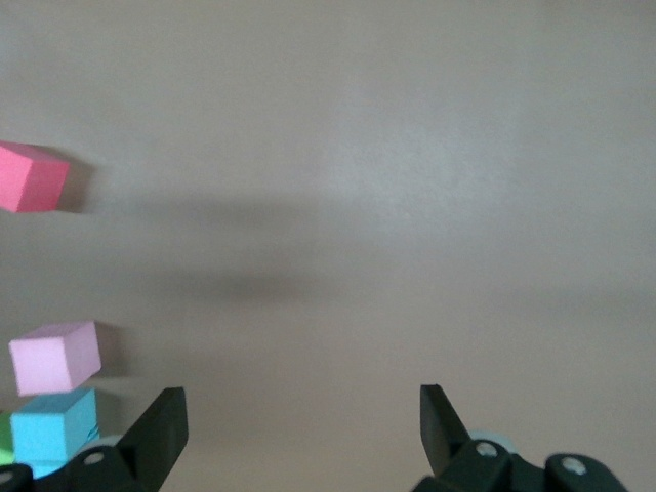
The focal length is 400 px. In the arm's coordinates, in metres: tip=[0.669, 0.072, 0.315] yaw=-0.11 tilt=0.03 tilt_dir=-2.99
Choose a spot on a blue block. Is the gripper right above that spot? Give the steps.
Blue block: at (53, 425)
Going straight down, the gripper lands at: (327, 264)
Error right in the image: about -0.306 m
Error up in the image: about -0.170 m
Image right, in the arm's axes = (cos(yaw), sin(yaw)) = (cos(-0.11), sin(-0.11)) = (0.994, -0.110)
Image up, in the arm's axes = (-sin(yaw), cos(yaw)) = (0.110, 0.994)
Move = error right * image right + error up * image up = -0.306 * (0.994, -0.110) + (-0.170) * (0.110, 0.994) = (-0.323, -0.135) m
New position = tip + move = (0.669, 0.072) + (-0.323, -0.135) = (0.346, -0.063) m
Length of the move = sqrt((-0.323)^2 + (-0.135)^2) = 0.350 m
Lined up (within 0.02 m)? 0.350 >= 0.02, so no
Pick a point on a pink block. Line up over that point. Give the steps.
Pink block: at (55, 358)
Going straight down, the gripper lands at: (327, 264)
Error right in the image: about -0.298 m
Error up in the image: about -0.091 m
Image right, in the arm's axes = (cos(yaw), sin(yaw)) = (cos(-0.11), sin(-0.11)) = (0.994, -0.110)
Image up, in the arm's axes = (-sin(yaw), cos(yaw)) = (0.110, 0.994)
Move = error right * image right + error up * image up = -0.298 * (0.994, -0.110) + (-0.091) * (0.110, 0.994) = (-0.306, -0.058) m
New position = tip + move = (0.669, 0.072) + (-0.306, -0.058) = (0.363, 0.014) m
Length of the move = sqrt((-0.306)^2 + (-0.058)^2) = 0.311 m
Already lined up (within 0.02 m)? 0.311 >= 0.02, so no
